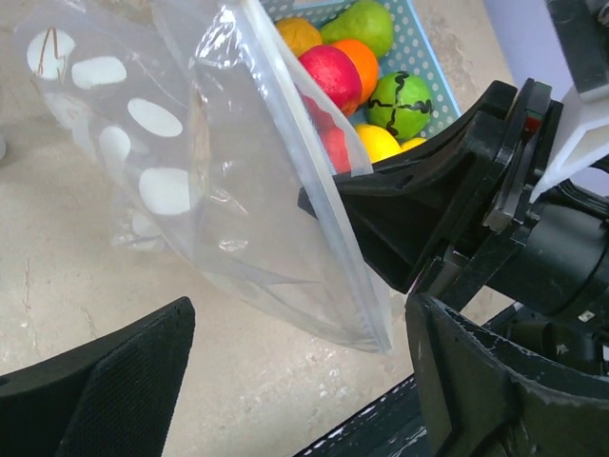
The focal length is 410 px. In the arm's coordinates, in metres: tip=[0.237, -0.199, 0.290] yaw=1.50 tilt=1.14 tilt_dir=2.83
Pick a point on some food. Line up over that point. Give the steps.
Food: at (334, 76)
Spot straight below the gripper: (181, 319)
Error right in the image ≈ 0.105 m
Error up in the image ≈ 0.227 m
Image right, in the arm's axes = (cos(yaw), sin(yaw)) = (cos(1.50), sin(1.50)) = (0.071, 0.997)
Image up, in the arm's axes = (-sin(yaw), cos(yaw)) = (-0.997, 0.071)
Move = error right · image right + error up · image up = 0.105 · (0.071, 0.997) + 0.227 · (-0.997, 0.071) = (-0.219, 0.121) m
Target = tip + move = (0.237, -0.199) + (-0.219, 0.121) = (0.018, -0.078) m
Length of the move = √((-0.219)² + 0.121²) = 0.250 m
Lined up before the move (within 0.02 m)? 0.250 ≥ 0.02, so no
